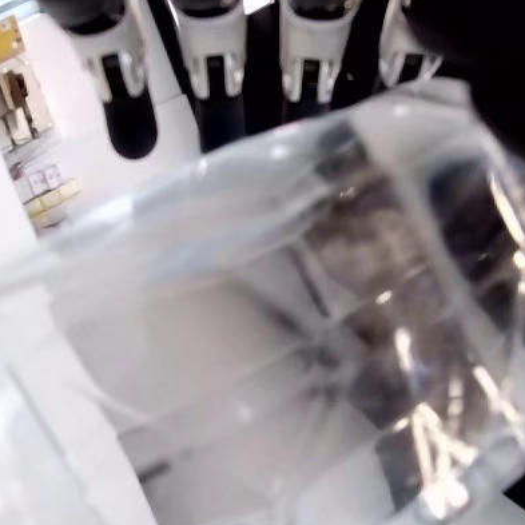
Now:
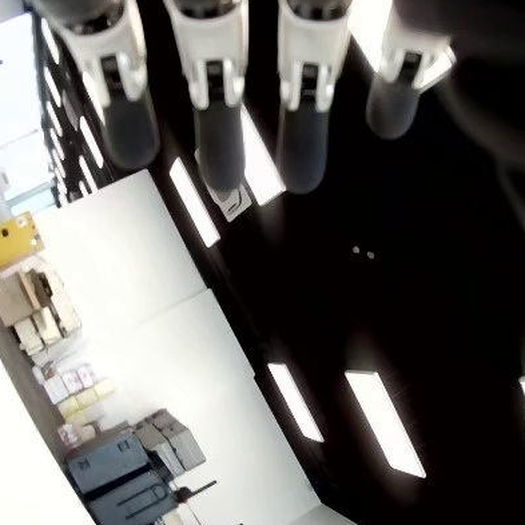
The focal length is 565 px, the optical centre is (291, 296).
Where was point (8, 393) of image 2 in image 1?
out of view
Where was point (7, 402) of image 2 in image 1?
out of view
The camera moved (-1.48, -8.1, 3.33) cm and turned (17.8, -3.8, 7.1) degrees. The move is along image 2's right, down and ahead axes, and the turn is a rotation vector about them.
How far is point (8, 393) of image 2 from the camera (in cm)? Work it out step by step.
In image 1: out of view, so can't triangulate
Depth by eye ≈ 52.3 cm
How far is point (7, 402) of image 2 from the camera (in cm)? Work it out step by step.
In image 1: out of view, so can't triangulate
Depth by eye ≈ 51.7 cm
